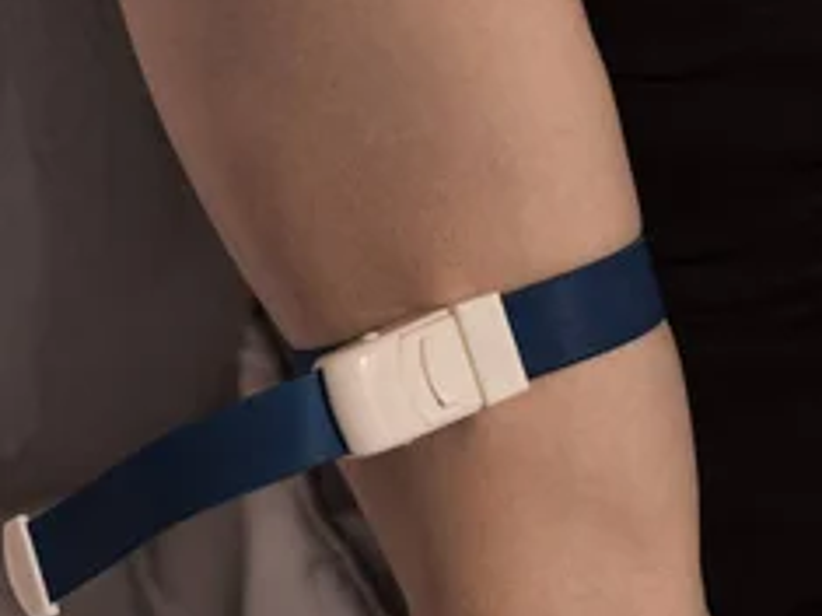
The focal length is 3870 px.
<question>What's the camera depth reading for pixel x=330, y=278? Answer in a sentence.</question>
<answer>From where the picture was taken, pixel x=330, y=278 is about 99.3 cm away.</answer>
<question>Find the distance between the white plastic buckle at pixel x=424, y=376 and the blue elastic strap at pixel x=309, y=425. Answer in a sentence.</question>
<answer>A string stretched from the white plastic buckle at pixel x=424, y=376 to the blue elastic strap at pixel x=309, y=425 would measure 3.7 cm.</answer>
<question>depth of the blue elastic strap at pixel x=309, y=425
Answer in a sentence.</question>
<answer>The blue elastic strap at pixel x=309, y=425 sits 100.1 cm from the camera.</answer>
